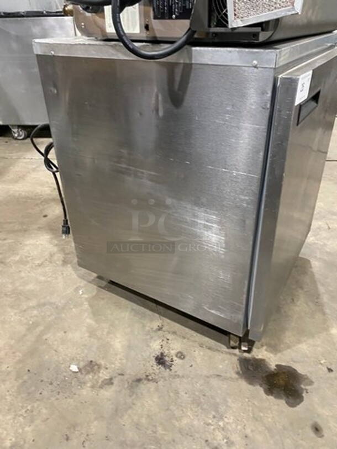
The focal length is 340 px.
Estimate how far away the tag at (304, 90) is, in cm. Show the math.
Edges: (311, 70), (295, 106)
Physical span ≈ 7.6 cm
Span in pixels = √((311 - 295)² + (106 - 70)²) = 39 px
Depth = focal length · physical span / span in pixels = 340 · 7.6 / 39 = 66.3 cm
